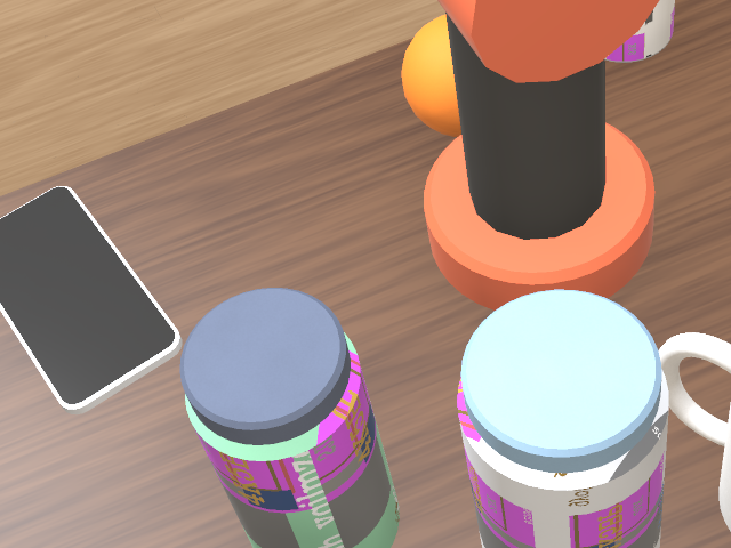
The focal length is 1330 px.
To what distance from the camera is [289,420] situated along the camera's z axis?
0.473 meters

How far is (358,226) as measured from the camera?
0.705 meters

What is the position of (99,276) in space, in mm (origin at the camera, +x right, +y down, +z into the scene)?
(-140, 2, 700)

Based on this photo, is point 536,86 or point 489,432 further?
point 536,86

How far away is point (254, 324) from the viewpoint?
0.499 m

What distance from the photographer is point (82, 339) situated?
0.677 metres

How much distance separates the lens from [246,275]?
2.285ft

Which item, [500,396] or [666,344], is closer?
[500,396]

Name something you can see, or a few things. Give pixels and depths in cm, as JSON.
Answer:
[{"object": "phone", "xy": [72, 299], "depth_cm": 69.4}, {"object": "jar", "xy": [289, 422], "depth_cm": 47.4}]

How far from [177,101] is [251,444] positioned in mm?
734

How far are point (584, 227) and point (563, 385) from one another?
0.193 m

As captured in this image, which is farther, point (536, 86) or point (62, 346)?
point (62, 346)

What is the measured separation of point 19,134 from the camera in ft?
3.724

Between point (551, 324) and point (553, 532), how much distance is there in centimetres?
7.7

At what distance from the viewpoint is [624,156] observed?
66.1 centimetres

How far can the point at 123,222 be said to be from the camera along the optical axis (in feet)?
2.402

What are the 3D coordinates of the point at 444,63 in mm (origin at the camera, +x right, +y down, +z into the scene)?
(41, -109, 686)

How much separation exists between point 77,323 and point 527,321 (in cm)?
29.3
